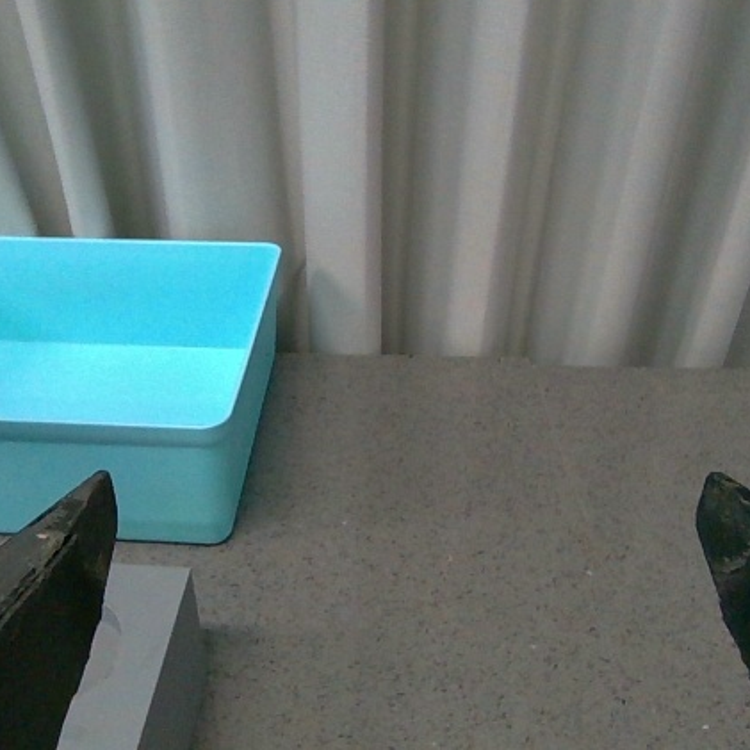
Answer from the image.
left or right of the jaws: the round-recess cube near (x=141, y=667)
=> left
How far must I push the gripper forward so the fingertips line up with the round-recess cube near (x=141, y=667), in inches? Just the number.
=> 4.0
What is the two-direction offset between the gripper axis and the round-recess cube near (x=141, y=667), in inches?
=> left: 3.4, down: 7.4
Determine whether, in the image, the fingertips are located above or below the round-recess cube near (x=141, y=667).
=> above
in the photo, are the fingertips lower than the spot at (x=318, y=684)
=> no
